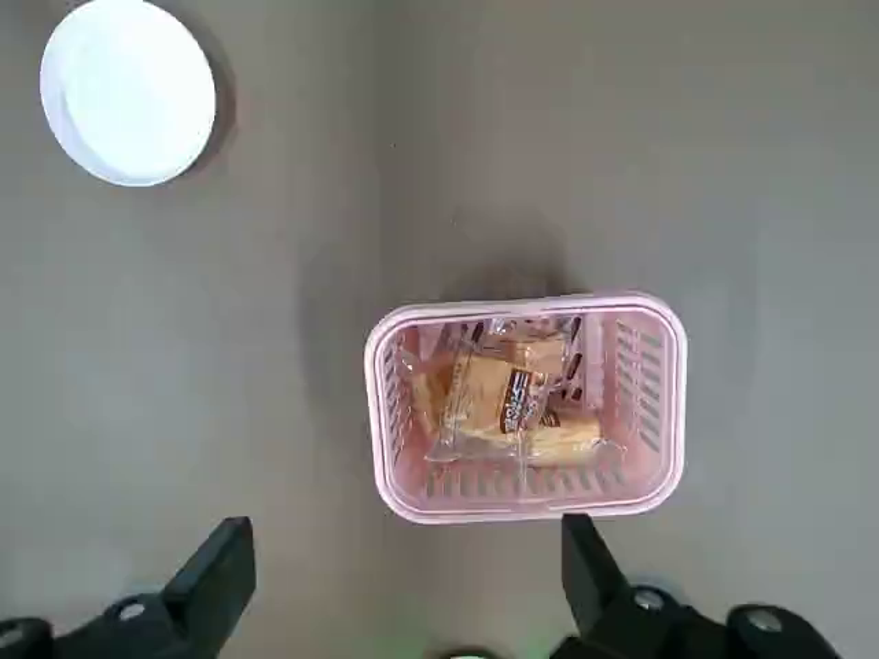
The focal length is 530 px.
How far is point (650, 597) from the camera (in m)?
0.097
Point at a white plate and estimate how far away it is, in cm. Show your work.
Location: (127, 81)
Opposite edges: (41, 93), (214, 93)
Apparent span = 214 − 41 = 173 px
Real span ≈ 18.6 cm
Depth = focal length × real span / apparent span = 530 × 18.6 / 173 = 57.0 cm
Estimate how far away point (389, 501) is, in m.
0.468
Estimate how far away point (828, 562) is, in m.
0.641
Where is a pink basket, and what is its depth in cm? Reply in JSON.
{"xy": [629, 376], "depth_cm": 53.9}
